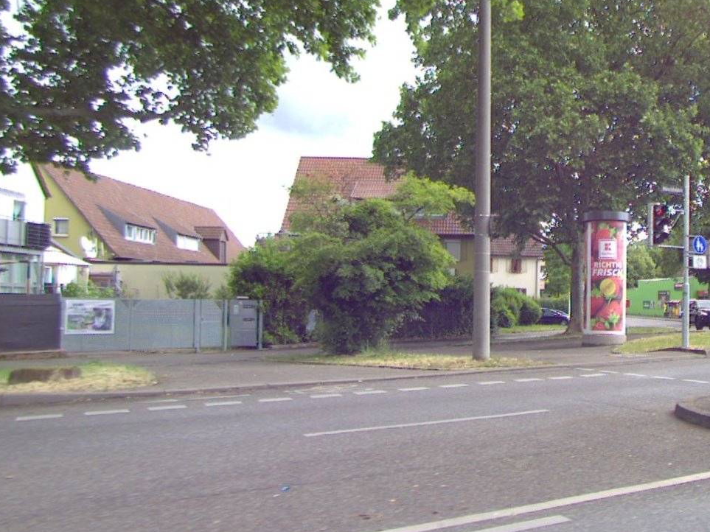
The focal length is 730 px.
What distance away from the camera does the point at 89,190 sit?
54.5 metres

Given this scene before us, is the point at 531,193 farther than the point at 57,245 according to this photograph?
No

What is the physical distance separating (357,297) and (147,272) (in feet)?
91.2

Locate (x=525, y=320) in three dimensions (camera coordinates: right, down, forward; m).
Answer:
(12.53, 3.86, 52.05)

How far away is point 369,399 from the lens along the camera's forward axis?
366 inches

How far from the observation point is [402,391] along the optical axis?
9865 mm

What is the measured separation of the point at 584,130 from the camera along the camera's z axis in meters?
23.4

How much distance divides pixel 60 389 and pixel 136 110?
7619 millimetres

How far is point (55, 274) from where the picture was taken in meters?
38.4

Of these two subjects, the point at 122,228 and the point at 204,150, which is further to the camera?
the point at 122,228

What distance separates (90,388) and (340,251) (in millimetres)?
9127

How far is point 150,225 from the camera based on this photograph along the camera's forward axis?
188 ft

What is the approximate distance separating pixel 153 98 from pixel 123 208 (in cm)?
3980

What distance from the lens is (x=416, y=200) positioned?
1903 centimetres

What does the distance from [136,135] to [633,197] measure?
1553cm

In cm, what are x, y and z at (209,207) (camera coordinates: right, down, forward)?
(-1454, -574, 7818)

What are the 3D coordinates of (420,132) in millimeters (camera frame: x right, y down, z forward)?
(2642, -5094, 28816)

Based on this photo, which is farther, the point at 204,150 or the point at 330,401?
the point at 204,150

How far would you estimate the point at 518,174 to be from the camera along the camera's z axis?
25.5 metres

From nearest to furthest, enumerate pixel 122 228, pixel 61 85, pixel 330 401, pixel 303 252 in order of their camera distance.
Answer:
pixel 330 401 → pixel 61 85 → pixel 303 252 → pixel 122 228

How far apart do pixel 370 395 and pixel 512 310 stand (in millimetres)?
43312

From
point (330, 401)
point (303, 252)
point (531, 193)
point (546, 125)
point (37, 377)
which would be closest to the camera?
point (330, 401)

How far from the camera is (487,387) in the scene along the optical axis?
1010 cm
